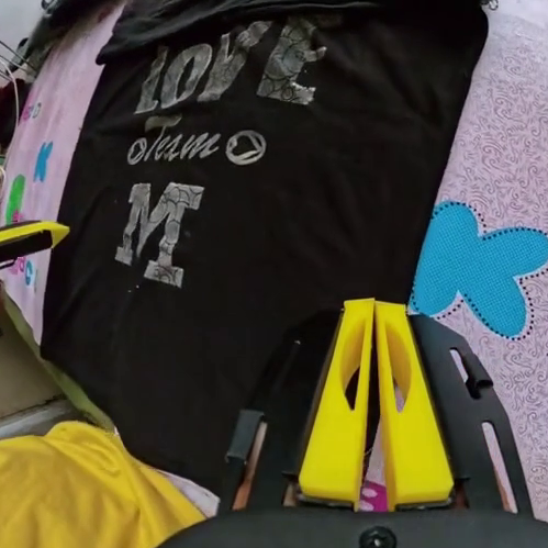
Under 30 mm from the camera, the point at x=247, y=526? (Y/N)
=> N.
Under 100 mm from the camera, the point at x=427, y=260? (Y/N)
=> N.
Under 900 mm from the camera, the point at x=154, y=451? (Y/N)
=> Y.
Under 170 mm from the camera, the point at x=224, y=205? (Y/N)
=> N.
